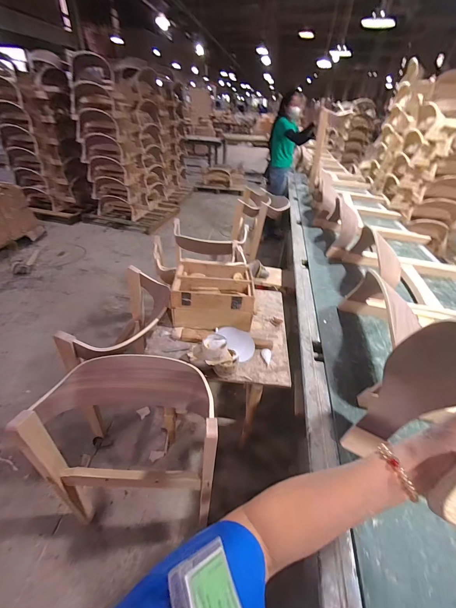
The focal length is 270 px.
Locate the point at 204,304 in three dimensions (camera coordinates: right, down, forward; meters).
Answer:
(-0.088, 0.002, 1.003)

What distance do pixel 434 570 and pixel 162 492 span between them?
3.062 feet

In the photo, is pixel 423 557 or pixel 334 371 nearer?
pixel 423 557

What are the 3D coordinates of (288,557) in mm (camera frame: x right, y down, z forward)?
(64, 268, 283)

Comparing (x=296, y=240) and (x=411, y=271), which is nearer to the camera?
(x=411, y=271)

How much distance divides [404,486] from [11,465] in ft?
5.02

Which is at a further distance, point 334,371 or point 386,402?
point 334,371

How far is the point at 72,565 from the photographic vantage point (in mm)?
947

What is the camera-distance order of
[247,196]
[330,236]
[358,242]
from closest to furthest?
[358,242]
[330,236]
[247,196]

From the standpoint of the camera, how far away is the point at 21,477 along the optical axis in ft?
3.76

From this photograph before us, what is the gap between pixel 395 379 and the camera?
651 mm

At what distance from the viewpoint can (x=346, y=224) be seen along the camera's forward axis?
60.33 inches

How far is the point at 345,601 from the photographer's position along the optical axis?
1.597ft

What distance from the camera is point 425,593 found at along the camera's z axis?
1.633 ft

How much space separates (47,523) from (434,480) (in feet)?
4.43

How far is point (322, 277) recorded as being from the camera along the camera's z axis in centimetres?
143.1

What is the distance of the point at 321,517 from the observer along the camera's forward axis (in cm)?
29.1

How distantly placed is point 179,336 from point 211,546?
81.0cm

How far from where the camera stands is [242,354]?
3.135 ft

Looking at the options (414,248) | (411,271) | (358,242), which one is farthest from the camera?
(414,248)

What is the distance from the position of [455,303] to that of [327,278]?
0.60m

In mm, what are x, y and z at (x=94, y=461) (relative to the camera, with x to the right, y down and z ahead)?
(-613, 720, 1225)

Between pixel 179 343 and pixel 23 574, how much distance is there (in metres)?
0.94
